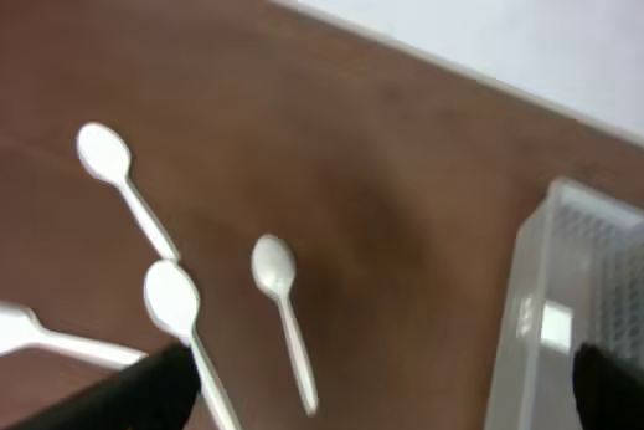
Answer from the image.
Would you be wrong to say the white perforated container near 588,292 is in neither the centre nor the left of the picture?

no

If someone looks at this photo as it is, which side, right or left, should they search for the white perforated container near 588,292?

right

